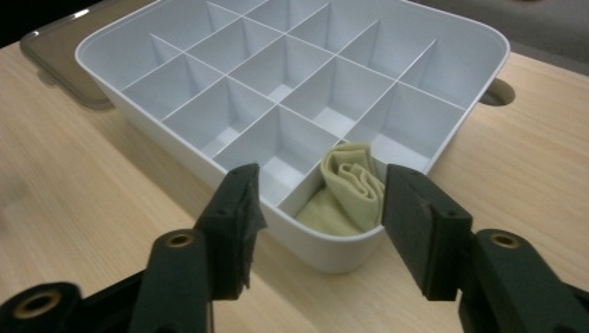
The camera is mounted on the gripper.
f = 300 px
The camera sees the white tray at x=479, y=42 at a depth of 25 cm.
The point at x=585, y=107 is at a depth of 30 cm.
A string stretched from the white tray at x=479, y=42 to the point at x=241, y=39 would measure 23 cm.
The nearer to the camera, of the folded yellow cloth at x=350, y=190 and the point at x=160, y=265, is the point at x=160, y=265.
The z-distance from the camera to the point at x=541, y=176 is 26 cm.
Compared with the point at x=459, y=267, the point at x=241, y=67 is farther from the lens by 21 cm.
